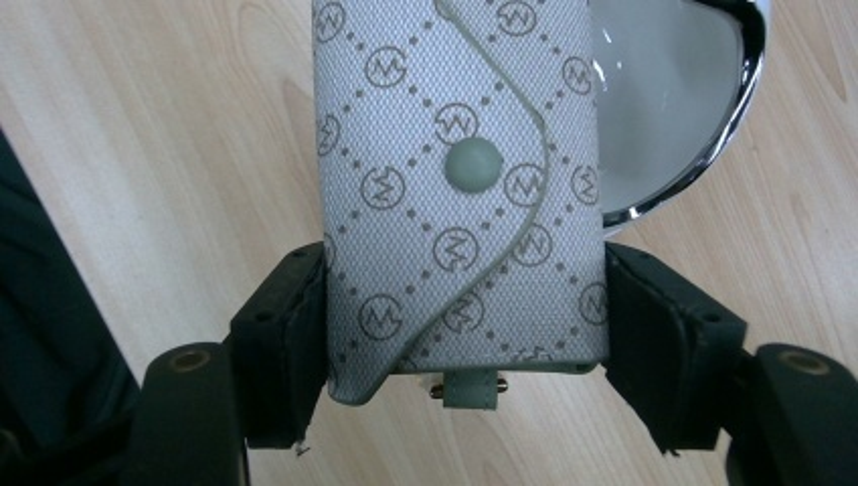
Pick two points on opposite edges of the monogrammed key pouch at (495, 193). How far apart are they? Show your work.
Physical span ≈ 5.4 cm
Edge pixels: (324, 203), (598, 188)
Span in pixels = √((598 - 324)² + (203 - 188)²) = 274 px
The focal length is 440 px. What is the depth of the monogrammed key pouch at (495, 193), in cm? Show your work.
Depth = focal length × physical span / span in pixels = 440 × 5.4 / 274 = 8.7 cm
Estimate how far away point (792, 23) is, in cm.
24.9
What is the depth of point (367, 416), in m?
0.223
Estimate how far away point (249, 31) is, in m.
0.217
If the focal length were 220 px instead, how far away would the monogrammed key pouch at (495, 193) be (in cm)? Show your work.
Depth = focal length × physical span / span in pixels = 220 × 5.4 / 274 = 4.3 cm
